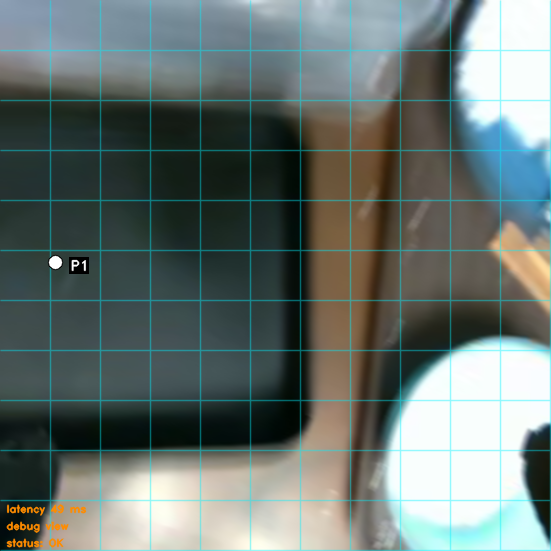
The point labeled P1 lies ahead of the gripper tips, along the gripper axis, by 7 inches.
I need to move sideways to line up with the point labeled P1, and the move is 5 inches left.
